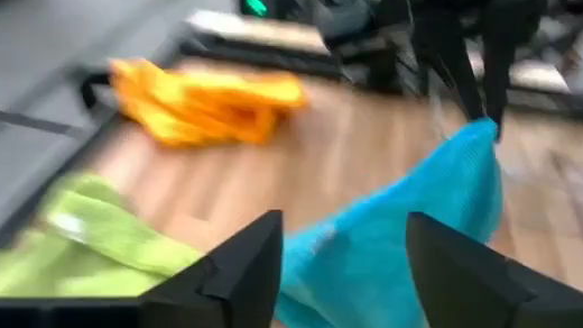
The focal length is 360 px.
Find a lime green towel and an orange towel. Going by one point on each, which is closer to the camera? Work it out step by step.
Lime green towel: at (88, 253), depth ≈ 35.0 cm
Orange towel: at (195, 107), depth ≈ 48.5 cm
Compare the depths: 35.0 < 48.5
Answer: lime green towel
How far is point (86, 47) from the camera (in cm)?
226.1
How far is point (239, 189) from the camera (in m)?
0.447
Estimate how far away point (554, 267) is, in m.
0.402
